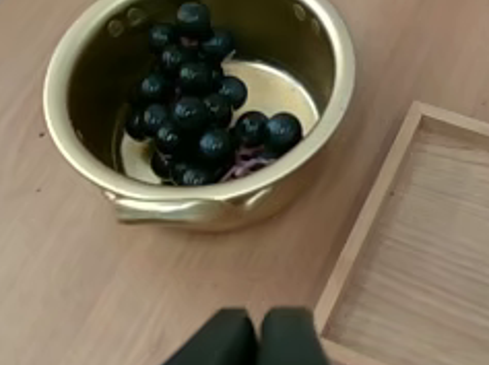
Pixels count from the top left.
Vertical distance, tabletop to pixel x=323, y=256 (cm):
0.0
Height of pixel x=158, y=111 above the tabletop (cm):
4.3
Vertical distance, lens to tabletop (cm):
39.6
